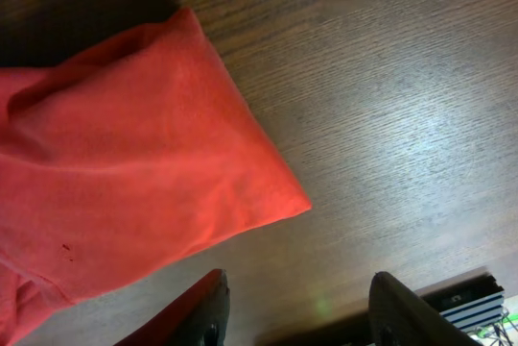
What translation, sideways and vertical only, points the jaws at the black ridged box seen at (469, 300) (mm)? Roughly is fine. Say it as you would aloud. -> One hundred ninety millimetres right and two hundred two millimetres down.
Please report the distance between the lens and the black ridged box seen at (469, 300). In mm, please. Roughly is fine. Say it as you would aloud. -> Three hundred forty-five millimetres.
